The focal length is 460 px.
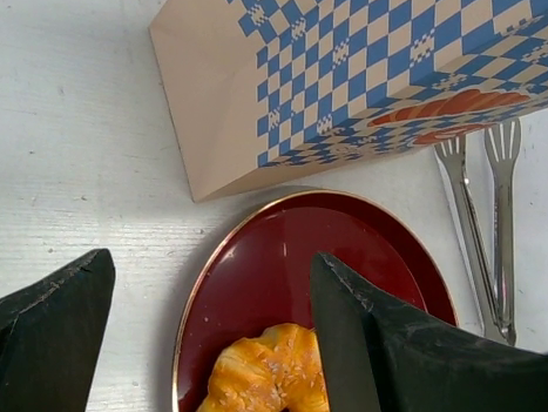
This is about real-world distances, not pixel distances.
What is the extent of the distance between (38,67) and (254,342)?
0.255m

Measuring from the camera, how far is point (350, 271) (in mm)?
126

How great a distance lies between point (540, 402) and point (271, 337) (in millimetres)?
313

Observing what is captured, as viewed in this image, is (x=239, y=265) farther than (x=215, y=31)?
Yes

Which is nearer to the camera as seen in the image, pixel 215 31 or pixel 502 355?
pixel 502 355

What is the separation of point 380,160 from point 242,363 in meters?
0.264

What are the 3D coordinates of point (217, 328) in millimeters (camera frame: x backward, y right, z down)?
(-354, -44, 95)

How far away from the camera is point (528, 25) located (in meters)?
0.157

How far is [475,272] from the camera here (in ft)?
1.773

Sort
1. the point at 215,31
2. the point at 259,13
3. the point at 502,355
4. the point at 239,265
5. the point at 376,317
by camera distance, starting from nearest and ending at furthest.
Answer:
the point at 502,355 < the point at 376,317 < the point at 259,13 < the point at 215,31 < the point at 239,265

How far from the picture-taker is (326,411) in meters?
0.348

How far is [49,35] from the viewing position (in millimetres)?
324

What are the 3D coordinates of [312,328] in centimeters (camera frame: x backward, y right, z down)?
(-40.4, 3.3, 10.6)

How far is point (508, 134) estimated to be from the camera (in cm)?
60.6

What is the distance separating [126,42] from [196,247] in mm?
172

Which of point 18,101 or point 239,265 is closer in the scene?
point 18,101

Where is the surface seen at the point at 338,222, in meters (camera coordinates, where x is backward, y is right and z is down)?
(-0.441, 0.060, 0.016)

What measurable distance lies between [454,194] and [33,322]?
52.1cm

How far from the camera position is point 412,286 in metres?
0.479

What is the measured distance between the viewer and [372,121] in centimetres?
23.0

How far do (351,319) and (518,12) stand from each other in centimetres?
11.6

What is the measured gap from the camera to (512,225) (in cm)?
56.8

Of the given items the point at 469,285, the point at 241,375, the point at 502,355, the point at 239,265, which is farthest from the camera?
the point at 469,285
